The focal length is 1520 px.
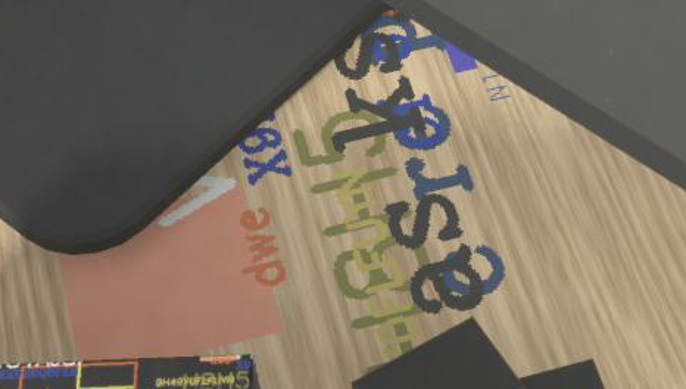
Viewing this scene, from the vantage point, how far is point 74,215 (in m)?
0.48

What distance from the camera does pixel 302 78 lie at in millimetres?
509

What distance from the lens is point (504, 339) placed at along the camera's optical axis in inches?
17.86

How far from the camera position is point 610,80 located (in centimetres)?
35.2

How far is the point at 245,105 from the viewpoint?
0.50 metres

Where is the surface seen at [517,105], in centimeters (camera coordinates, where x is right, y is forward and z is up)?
(5.8, 50.4, 3.0)

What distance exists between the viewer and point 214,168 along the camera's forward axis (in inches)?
19.55

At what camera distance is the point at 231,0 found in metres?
0.52

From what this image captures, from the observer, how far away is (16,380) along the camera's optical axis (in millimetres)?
351

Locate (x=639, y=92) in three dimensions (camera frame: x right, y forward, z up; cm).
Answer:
(6.8, 34.7, 2.4)

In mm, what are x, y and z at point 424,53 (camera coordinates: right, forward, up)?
(28, 519, 48)

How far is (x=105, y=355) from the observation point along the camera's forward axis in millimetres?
459
